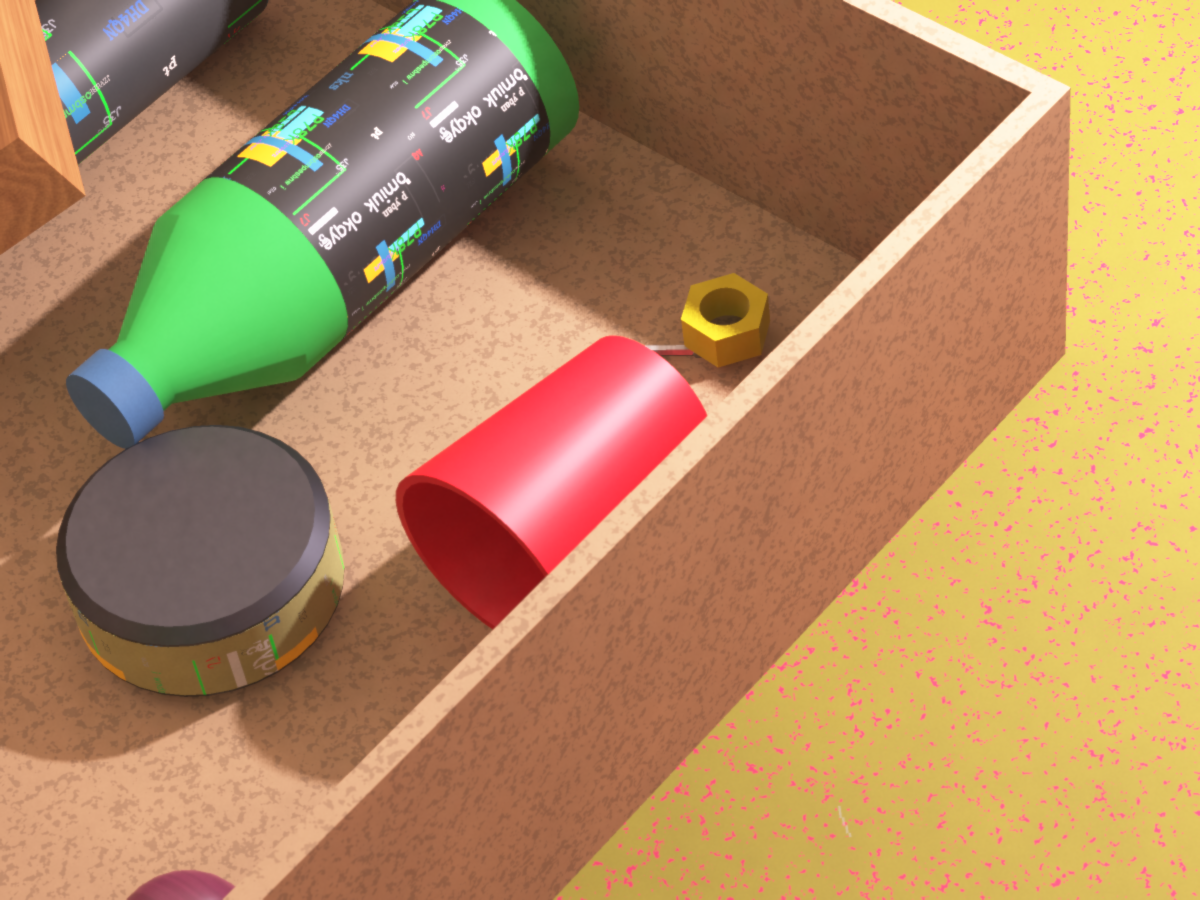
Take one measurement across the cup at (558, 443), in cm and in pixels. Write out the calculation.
Physical size ≈ 9.7 cm
Endpoints: (431, 571), (651, 350)
Size in pixels = sqrt((651 - 431)^2 + (571 - 350)^2) = 312 px
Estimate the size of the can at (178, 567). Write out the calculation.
Physical size ≈ 8.3 cm
Endpoints: (70, 604), (332, 517)
Size in pixels = sqrt((332 - 70)^2 + (604 - 517)^2) = 276 px
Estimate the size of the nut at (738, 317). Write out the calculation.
Physical size ≈ 2.8 cm
Endpoints: (682, 325), (769, 314)
Size in pixels = sqrt((769 - 682)^2 + (325 - 314)^2) = 88 px
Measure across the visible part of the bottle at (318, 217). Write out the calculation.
Physical size ≈ 19.9 cm
Endpoints: (89, 423), (537, 21)
Size in pixels = sqrt((537 - 89)^2 + (423 - 21)^2) = 602 px
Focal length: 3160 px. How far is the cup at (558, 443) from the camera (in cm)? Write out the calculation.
Distance = focal length * physical size / size in pixels = 3160 * 9.7 / 312 = 98.2 cm
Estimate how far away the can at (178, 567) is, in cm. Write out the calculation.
Distance = focal length * physical size / size in pixels = 3160 * 8.3 / 276 = 95.0 cm
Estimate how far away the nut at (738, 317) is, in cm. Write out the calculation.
Distance = focal length * physical size / size in pixels = 3160 * 2.8 / 88 = 100.5 cm
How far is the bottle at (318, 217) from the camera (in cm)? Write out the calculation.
Distance = focal length * physical size / size in pixels = 3160 * 19.9 / 602 = 104.5 cm
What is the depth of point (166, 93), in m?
1.138
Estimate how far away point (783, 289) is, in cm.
104.9
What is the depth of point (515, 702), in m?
0.838
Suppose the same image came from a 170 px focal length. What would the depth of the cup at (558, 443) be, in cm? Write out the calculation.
Distance = focal length * physical size / size in pixels = 170 * 9.7 / 312 = 5.3 cm
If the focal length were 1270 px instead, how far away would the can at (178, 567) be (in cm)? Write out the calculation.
Distance = focal length * physical size / size in pixels = 1270 * 8.3 / 276 = 38.2 cm
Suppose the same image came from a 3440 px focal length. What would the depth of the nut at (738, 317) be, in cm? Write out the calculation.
Distance = focal length * physical size / size in pixels = 3440 * 2.8 / 88 = 109.5 cm
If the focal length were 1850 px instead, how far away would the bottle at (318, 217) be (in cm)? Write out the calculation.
Distance = focal length * physical size / size in pixels = 1850 * 19.9 / 602 = 61.2 cm
